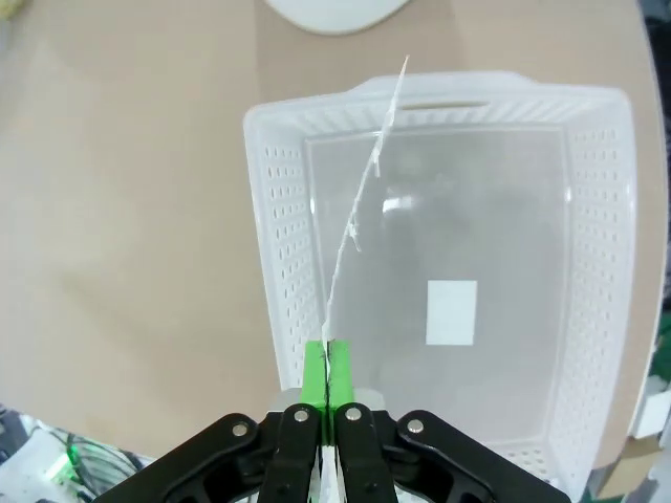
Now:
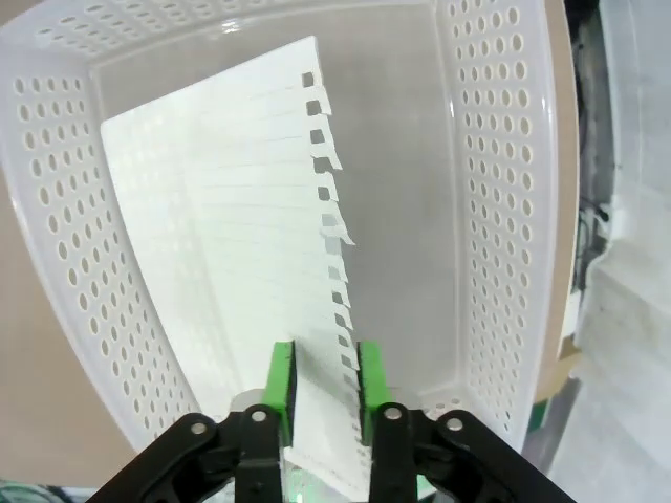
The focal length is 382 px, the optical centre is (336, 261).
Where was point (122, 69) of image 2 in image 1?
[333, 149]
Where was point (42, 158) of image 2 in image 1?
[279, 206]
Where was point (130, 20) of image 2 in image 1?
[347, 119]
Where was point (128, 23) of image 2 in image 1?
[345, 121]
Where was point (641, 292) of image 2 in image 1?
out of view
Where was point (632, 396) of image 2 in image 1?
out of view
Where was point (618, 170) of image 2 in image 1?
out of view
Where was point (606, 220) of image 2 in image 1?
out of view
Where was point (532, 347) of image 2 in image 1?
[600, 405]
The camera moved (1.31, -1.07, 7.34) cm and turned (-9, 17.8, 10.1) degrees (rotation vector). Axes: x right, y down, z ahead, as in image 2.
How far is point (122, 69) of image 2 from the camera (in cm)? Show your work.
Same point in image 1: (333, 149)
Lens distortion: too large to triangulate
Estimated depth ~ 15.5 cm
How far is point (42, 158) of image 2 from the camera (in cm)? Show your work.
Same point in image 1: (279, 206)
Lens distortion: too large to triangulate
Estimated depth ~ 11.7 cm
